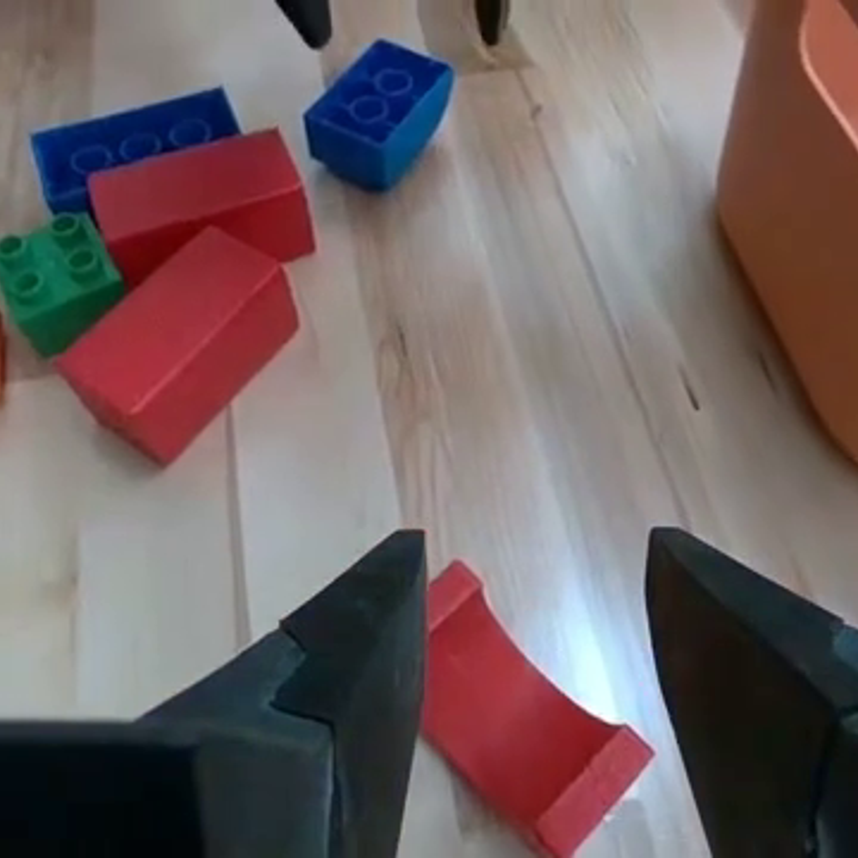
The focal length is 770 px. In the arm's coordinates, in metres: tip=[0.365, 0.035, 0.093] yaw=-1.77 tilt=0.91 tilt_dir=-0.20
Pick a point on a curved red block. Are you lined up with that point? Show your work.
Curved red block: pixel (551, 763)
Where the gripper would land, going straight down: (498, 704)
Gap right in the picture ≈ 0.012 m
Gap up in the picture ≈ -0.013 m
Picture right, in the arm's axes = (cos(yaw), sin(yaw)) = (cos(-1.77), sin(-1.77)) = (-0.198, -0.980)
Picture up, in the arm's axes = (-sin(yaw), cos(yaw)) = (0.980, -0.198)
Move = gap right · picture right + gap up · picture up = 0.012 · (-0.198, -0.980) + (-0.013) · (0.980, -0.198) = (-0.015, -0.009) m
Goal = tip + move = (0.365, 0.035) + (-0.015, -0.009) = (0.350, 0.026) m
Distance to move = √((-0.015)² + (-0.009)²) = 0.017 m
Lined up (within 0.02 m)? 0.017 < 0.02, so yes
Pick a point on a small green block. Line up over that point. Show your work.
Small green block: pixel (53, 265)
Where the gripper would land, going straight down: (498, 704)
Gap right in the picture ≈ -0.131 m
Gap up in the picture ≈ 0.122 m
Picture right, in the arm's axes = (cos(yaw), sin(yaw)) = (cos(-1.77), sin(-1.77)) = (-0.198, -0.980)
Picture up, in the arm's axes = (-sin(yaw), cos(yaw)) = (0.980, -0.198)
Move = gap right · picture right + gap up · picture up = -0.131 · (-0.198, -0.980) + 0.122 · (0.980, -0.198) = (0.145, 0.104) m
Goal = tip + move = (0.365, 0.035) + (0.145, 0.104) = (0.510, 0.139) m
Distance to move = √(0.145² + 0.104²) = 0.178 m
Already lined up (within 0.02 m)? 0.178 ≥ 0.02, so no
